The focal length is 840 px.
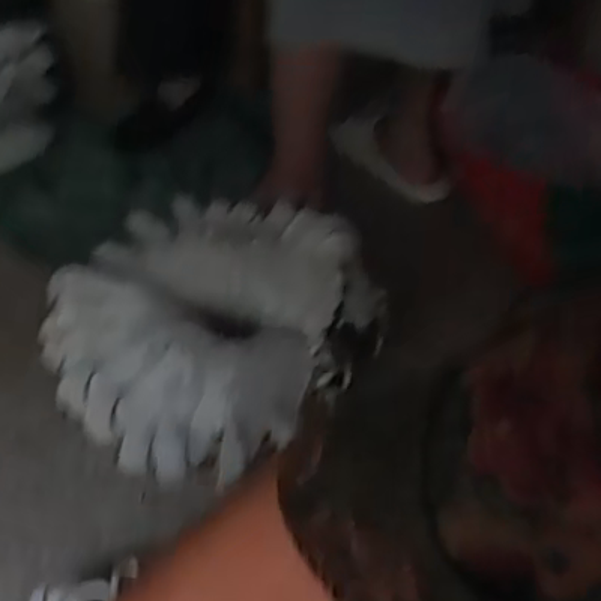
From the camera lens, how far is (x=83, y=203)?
1.271m

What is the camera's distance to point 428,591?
34.9 centimetres

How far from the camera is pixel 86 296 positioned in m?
1.068

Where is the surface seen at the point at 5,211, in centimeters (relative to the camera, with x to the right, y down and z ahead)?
(-43.6, -13.2, 123.7)

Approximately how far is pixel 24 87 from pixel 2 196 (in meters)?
0.279

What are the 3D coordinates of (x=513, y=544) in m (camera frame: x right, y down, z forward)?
(0.077, 0.089, 0.307)

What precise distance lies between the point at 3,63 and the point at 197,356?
0.670 metres

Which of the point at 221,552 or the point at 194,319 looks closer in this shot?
the point at 221,552

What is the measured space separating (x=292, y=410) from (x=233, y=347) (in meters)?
0.116

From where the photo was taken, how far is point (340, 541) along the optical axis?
0.351 m

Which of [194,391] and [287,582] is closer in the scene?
[287,582]

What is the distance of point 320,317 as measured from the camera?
1092 millimetres

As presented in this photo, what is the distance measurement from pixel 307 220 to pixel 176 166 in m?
0.512

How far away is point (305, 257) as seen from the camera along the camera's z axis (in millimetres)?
1113

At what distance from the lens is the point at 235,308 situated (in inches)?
43.22

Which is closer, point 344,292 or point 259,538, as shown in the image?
point 259,538

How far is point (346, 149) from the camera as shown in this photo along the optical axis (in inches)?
61.93

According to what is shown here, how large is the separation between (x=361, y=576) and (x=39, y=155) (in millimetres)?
1397

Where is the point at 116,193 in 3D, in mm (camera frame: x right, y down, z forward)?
(-334, -195, 1528)

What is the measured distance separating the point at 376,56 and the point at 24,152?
687mm

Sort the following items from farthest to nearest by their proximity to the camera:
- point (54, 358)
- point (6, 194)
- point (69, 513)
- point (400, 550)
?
1. point (6, 194)
2. point (54, 358)
3. point (69, 513)
4. point (400, 550)

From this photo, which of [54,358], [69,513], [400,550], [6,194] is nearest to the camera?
[400,550]

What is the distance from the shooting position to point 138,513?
3.317 feet
